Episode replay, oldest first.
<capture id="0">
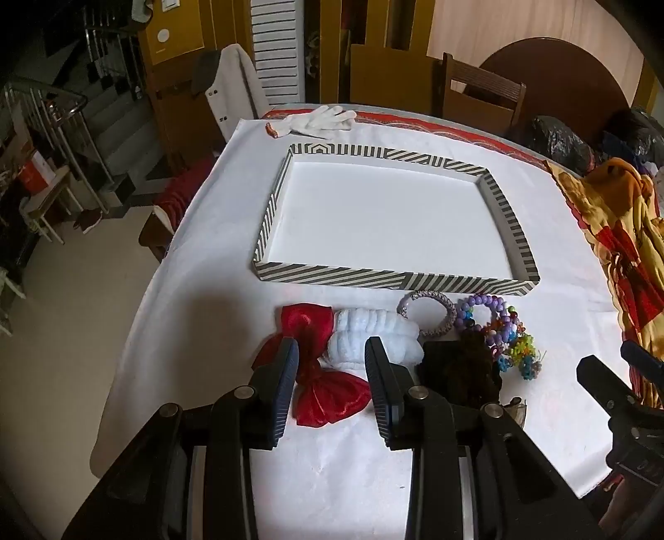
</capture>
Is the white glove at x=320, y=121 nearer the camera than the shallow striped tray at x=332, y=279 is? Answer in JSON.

{"estimate": false}

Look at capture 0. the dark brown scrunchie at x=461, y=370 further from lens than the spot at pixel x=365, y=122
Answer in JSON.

{"estimate": false}

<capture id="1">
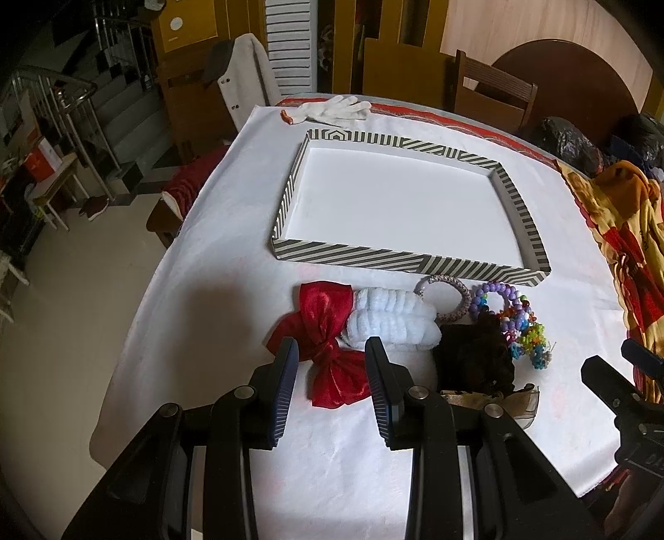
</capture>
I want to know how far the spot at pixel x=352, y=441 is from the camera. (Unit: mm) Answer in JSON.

{"estimate_mm": 182}

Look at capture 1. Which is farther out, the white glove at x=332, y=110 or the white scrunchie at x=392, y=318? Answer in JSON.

{"estimate": "white glove"}

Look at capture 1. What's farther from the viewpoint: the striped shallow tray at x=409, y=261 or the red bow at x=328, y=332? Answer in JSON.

{"estimate": "striped shallow tray"}

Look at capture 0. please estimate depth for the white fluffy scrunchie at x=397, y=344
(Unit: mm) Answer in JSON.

{"estimate_mm": 202}

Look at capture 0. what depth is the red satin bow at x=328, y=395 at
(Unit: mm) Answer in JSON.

{"estimate_mm": 194}

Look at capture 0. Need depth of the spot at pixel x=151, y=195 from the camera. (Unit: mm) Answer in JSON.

{"estimate_mm": 1499}

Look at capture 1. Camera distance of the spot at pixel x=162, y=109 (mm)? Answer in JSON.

{"estimate_mm": 1628}

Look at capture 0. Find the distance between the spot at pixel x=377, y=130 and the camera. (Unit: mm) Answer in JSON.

{"estimate_mm": 461}

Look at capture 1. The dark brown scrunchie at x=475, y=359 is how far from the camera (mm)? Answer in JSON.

{"estimate_mm": 178}

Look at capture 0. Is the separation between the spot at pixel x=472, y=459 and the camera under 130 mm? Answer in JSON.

{"estimate": true}

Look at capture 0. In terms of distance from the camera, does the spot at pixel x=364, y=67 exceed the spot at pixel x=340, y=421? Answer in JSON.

{"estimate": true}

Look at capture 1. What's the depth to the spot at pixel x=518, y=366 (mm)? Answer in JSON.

{"estimate_mm": 211}

